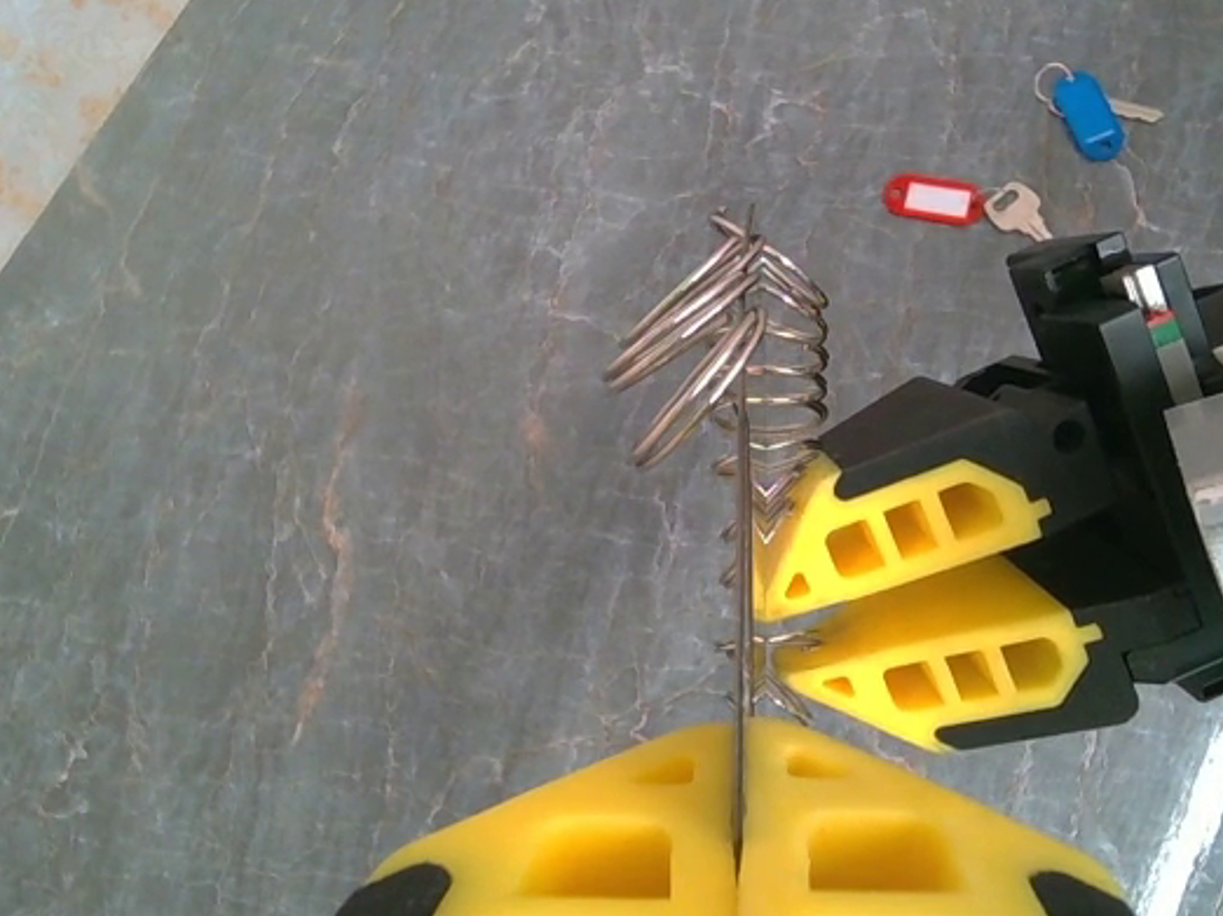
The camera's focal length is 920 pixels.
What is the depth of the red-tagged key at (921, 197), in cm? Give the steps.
Real span ≈ 4.9 cm
Edges: (884, 191), (983, 207)
Span in the image = √((983 - 884)² + (207 - 191)²) = 100 px
Depth = focal length · real span / span in the image = 920 · 4.9 / 100 = 45.1 cm
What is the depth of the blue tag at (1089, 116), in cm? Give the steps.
Real span ≈ 4.6 cm
Edges: (1068, 76), (1111, 157)
Span in the image = √((1111 - 1068)² + (157 - 76)²) = 92 px
Depth = focal length · real span / span in the image = 920 · 4.6 / 92 = 46.0 cm
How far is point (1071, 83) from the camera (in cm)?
45.3
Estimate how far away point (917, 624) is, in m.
0.188
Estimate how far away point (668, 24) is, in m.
0.505
